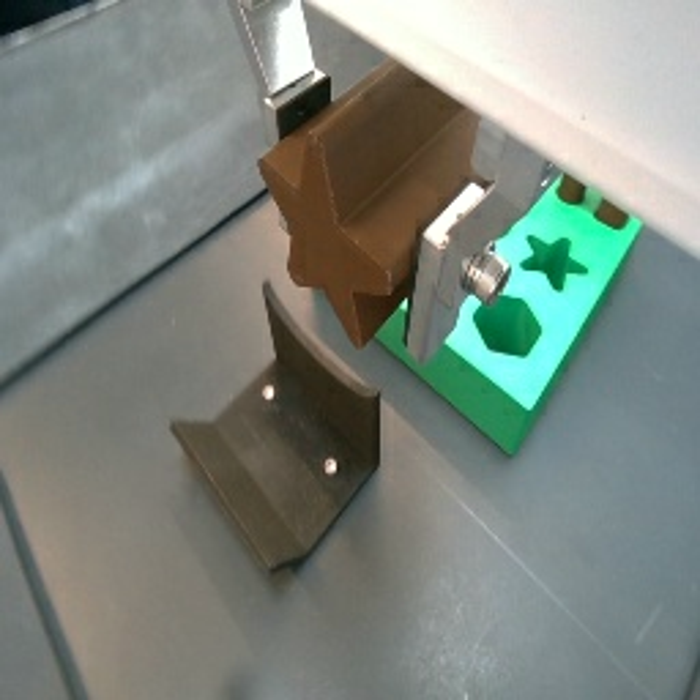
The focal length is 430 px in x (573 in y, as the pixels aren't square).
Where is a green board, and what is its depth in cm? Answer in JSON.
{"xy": [499, 367], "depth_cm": 31.3}
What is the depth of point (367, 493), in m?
0.32
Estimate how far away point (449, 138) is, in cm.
13.7
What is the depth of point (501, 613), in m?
0.28
